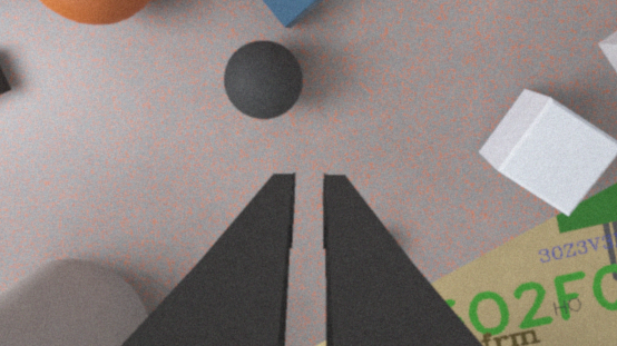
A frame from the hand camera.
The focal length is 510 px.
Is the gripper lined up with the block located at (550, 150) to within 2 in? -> no
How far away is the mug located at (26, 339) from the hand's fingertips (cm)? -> roughly 16.3 cm
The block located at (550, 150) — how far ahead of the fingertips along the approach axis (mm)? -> roughly 72 mm
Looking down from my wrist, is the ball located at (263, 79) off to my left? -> yes
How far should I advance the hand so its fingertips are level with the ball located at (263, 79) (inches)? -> roughly 3.7 in
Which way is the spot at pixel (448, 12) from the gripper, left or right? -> right
